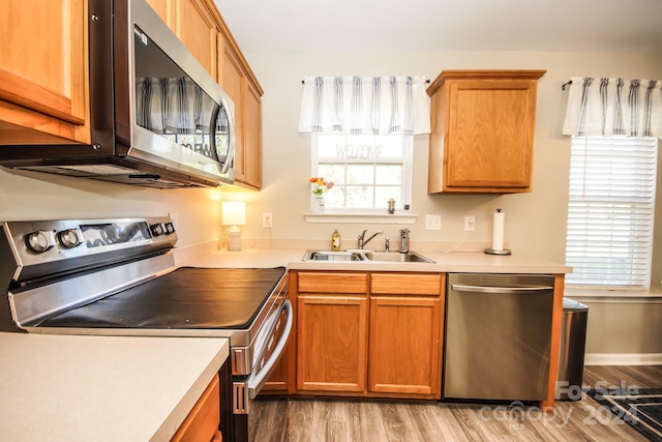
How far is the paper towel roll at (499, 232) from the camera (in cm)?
208.4
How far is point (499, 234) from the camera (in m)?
2.090
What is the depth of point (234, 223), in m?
2.139
